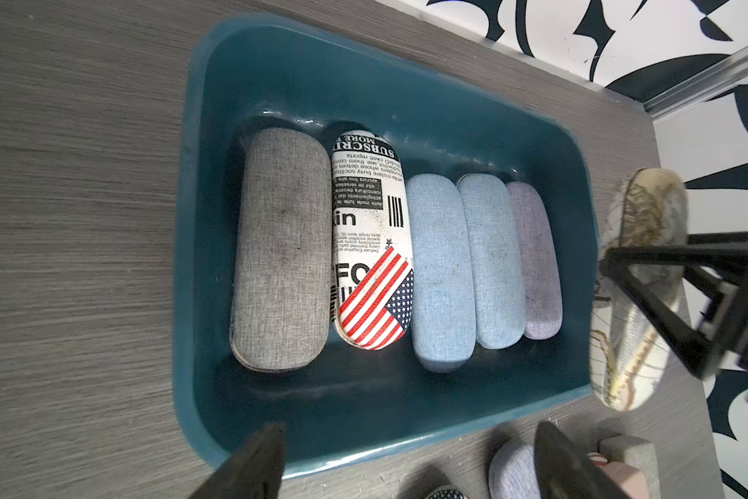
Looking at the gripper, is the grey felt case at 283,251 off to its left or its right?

left

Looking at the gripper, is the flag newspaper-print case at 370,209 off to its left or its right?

left

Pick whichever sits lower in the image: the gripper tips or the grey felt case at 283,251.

the gripper tips

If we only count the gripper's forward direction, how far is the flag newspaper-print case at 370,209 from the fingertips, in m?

0.162

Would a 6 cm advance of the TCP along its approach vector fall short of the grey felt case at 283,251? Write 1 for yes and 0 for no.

1

